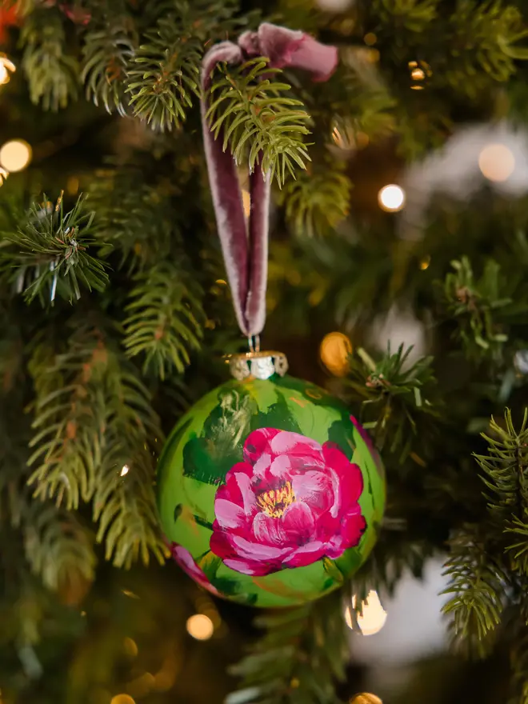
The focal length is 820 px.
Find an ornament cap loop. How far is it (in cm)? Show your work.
Position in the image: (257, 365)
Edge pixels: (229, 366), (287, 364)
Size in pixels = √((287 − 229)² + (366 − 364)²) = 58 px
Actual size ≈ 2.1 cm
Distance from the camera = focal length × actual size ÷ size in pixels = 820 × 2.1 ÷ 58 = 29.7 cm
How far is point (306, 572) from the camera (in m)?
0.283
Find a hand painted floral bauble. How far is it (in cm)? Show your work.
Position in the image: (270, 487)
Edge pixels: (251, 353), (287, 605)
Size in pixels = √((287 − 251)² + (605 − 353)²) = 255 px
Actual size ≈ 8.7 cm
Distance from the camera = focal length × actual size ÷ size in pixels = 820 × 8.7 ÷ 255 = 28.0 cm
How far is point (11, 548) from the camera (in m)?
0.363
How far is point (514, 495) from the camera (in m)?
0.260
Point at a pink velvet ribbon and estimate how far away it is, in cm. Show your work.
Position in the image: (223, 166)
Edge pixels: (242, 332), (269, 25)
Size in pixels = √((269 − 242)² + (332 − 25)²) = 308 px
Actual size ≈ 11.2 cm
Distance from the camera = focal length × actual size ÷ size in pixels = 820 × 11.2 ÷ 308 = 29.8 cm
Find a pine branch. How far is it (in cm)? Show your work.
Position in the image: (97, 442)
Edge pixels: (70, 336), (128, 564)
Size in pixels = √((128 − 70)² + (564 − 336)²) = 235 px
Actual size ≈ 8.5 cm
Distance from the camera = focal length × actual size ÷ size in pixels = 820 × 8.5 ÷ 235 = 29.7 cm
